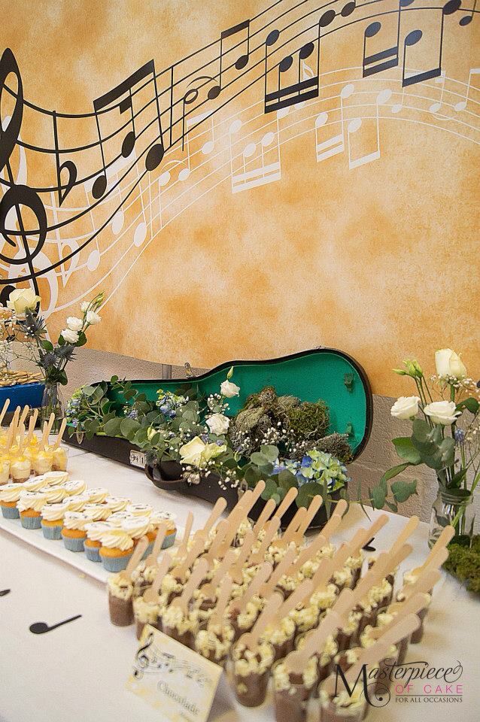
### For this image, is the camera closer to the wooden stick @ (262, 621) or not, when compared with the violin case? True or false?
True

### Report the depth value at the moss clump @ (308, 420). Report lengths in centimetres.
181cm

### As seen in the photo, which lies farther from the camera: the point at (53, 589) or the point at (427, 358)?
The point at (427, 358)

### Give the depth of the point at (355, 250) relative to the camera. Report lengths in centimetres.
185cm

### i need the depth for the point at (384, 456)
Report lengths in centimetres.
197cm

